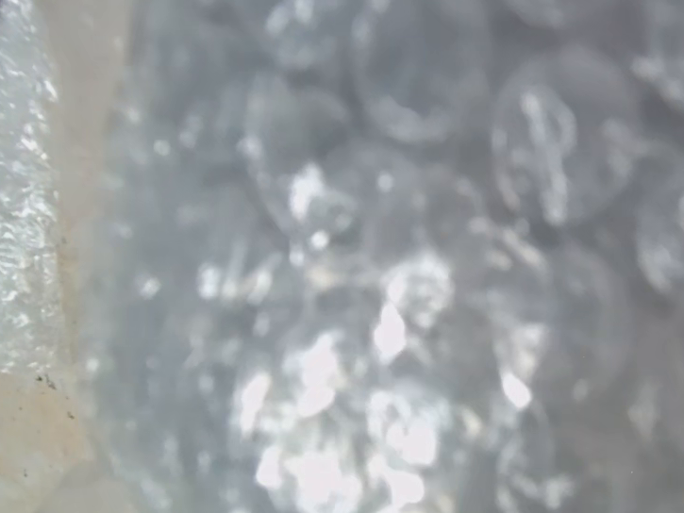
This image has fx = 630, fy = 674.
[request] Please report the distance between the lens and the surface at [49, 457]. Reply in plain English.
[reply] It's about 0.261 meters away.
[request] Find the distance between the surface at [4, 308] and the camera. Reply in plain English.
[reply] It's 0.255 meters away.
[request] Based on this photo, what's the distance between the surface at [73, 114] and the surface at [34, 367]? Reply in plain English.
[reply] 0.089 meters
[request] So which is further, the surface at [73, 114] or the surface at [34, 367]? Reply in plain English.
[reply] Probably the surface at [34, 367].
